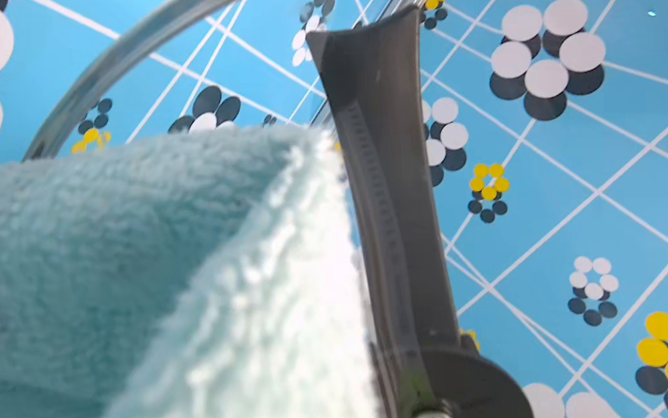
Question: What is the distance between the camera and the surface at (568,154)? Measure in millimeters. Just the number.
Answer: 630

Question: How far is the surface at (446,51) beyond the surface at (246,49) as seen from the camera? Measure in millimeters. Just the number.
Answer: 217

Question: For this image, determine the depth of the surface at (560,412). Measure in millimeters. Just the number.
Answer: 630

